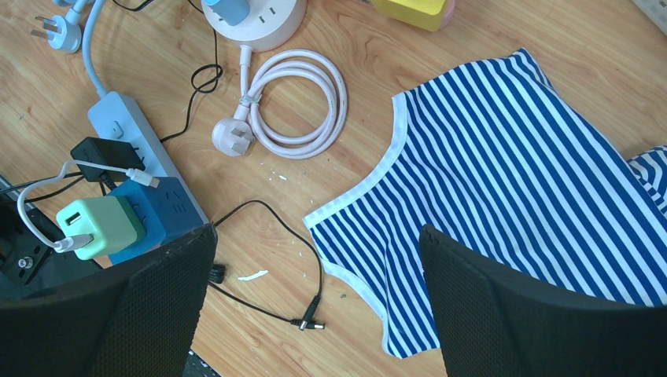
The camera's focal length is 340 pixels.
How distant is the spot at (117,250) from the blue block at (160,216)?
(A) 25 mm
(B) 41 mm
(B)
Quick check: how far is the striped garment at (512,181) from the green charger at (97,226)?
(A) 323 mm
(B) 568 mm
(A)
Camera distance of the spot at (450,286)?
(A) 107 mm
(B) 151 mm
(C) 212 mm
(A)
Estimate how far from the lens the blue block at (160,216) is.
(A) 584 mm
(B) 279 mm
(C) 133 mm
(D) 64 mm
(B)
At what distance from the camera does the green charger at (97,226) appear?
(A) 234 mm
(B) 490 mm
(A)
Between the spot at (259,133) and the spot at (171,115), what's the distance?
(A) 72 mm
(B) 181 mm
(C) 114 mm
(C)
camera to the striped garment at (512,181) distance pls
(A) 157 mm
(B) 523 mm
(C) 86 mm
(D) 286 mm
(D)
